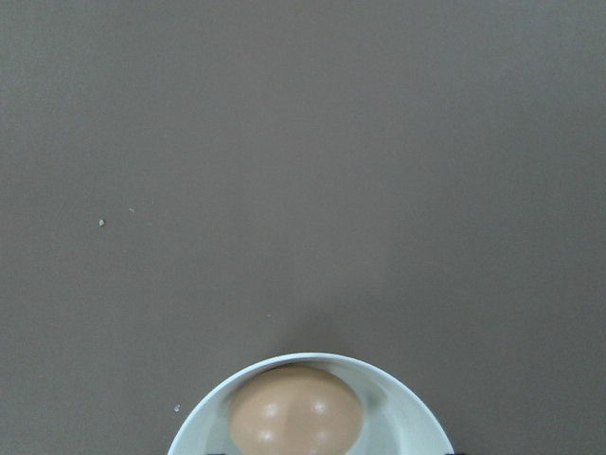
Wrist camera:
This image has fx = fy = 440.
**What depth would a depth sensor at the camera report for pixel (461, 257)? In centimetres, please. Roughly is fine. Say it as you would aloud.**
twenty-three centimetres

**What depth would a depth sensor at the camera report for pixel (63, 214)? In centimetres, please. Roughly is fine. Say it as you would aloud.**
twenty-three centimetres

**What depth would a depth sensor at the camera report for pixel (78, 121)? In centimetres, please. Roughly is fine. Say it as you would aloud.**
twenty-three centimetres

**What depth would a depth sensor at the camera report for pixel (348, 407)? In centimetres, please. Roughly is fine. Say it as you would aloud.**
nineteen centimetres

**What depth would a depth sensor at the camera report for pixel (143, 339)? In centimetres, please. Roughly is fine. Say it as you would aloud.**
twenty-two centimetres

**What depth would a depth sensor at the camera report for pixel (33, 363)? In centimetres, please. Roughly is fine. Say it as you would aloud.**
twenty-two centimetres

